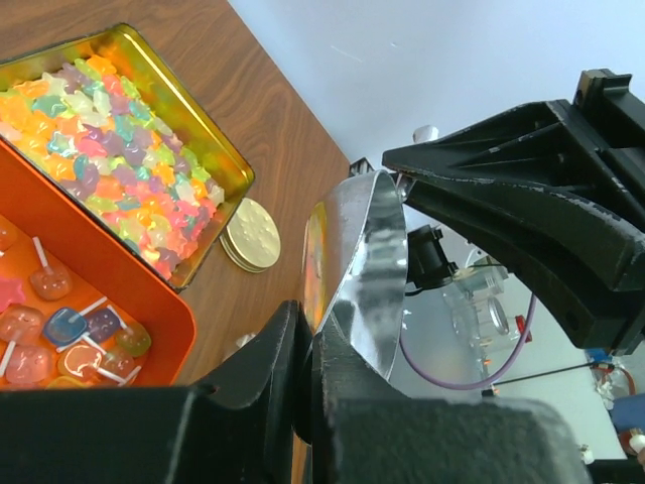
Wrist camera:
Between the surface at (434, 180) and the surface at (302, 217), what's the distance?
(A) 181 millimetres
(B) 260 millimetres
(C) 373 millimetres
C
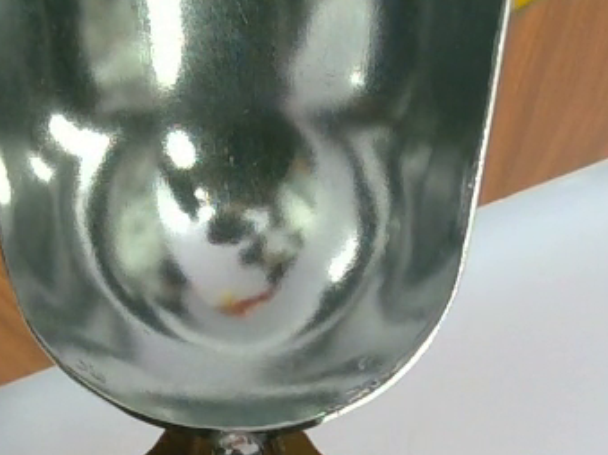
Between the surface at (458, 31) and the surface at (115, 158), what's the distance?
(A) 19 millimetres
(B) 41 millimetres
B
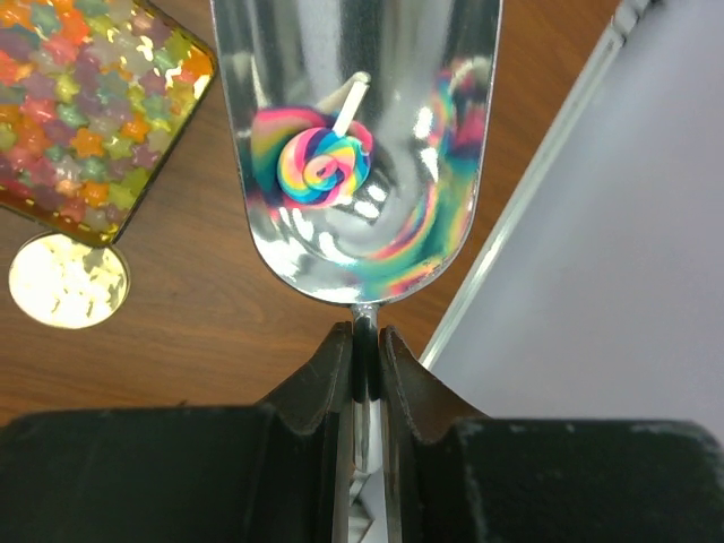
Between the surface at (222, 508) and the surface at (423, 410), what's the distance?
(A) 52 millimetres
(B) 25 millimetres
A
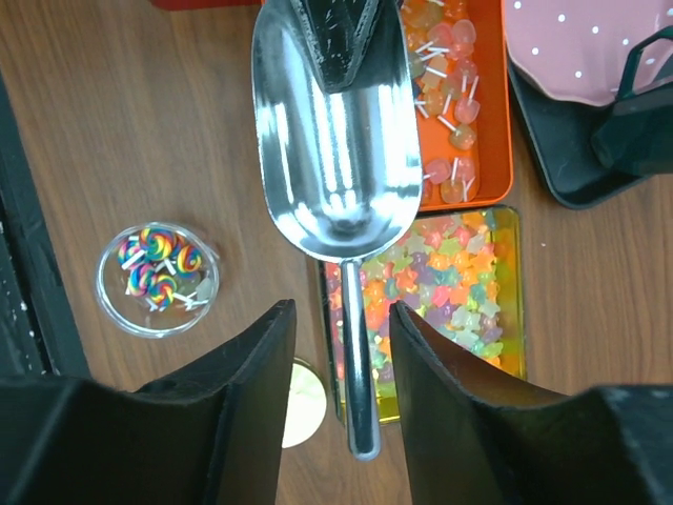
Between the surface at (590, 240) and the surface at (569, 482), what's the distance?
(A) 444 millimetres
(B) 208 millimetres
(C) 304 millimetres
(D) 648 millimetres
A
